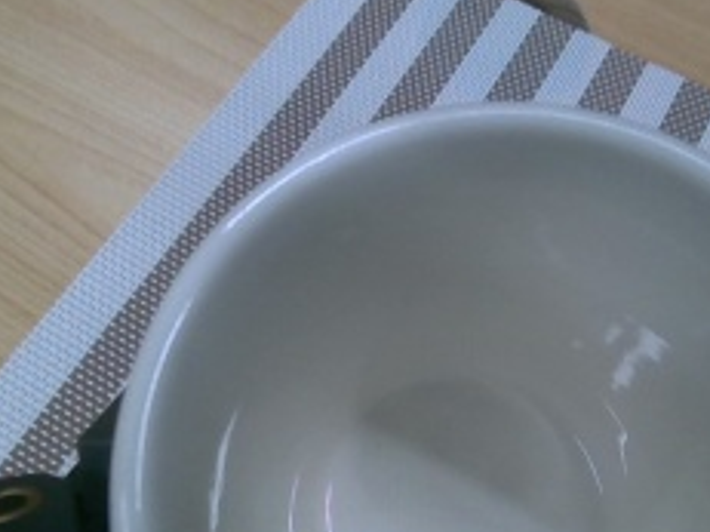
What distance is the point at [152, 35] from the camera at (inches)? 7.7
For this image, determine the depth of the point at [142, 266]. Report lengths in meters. 0.167
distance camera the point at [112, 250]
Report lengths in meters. 0.169
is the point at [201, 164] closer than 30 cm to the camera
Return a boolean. True
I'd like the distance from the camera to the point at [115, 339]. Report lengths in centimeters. 16.0
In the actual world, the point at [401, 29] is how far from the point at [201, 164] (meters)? 0.069
